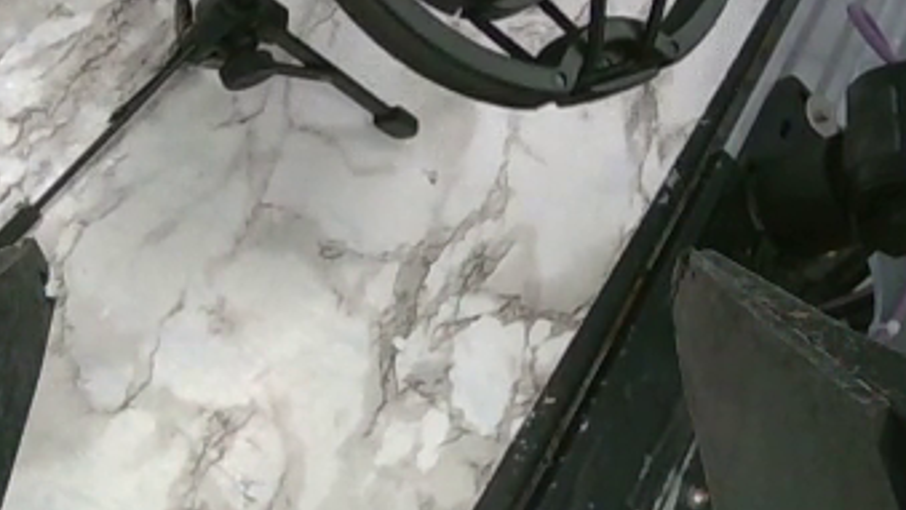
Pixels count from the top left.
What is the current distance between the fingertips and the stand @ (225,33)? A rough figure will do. Approximately 261 mm
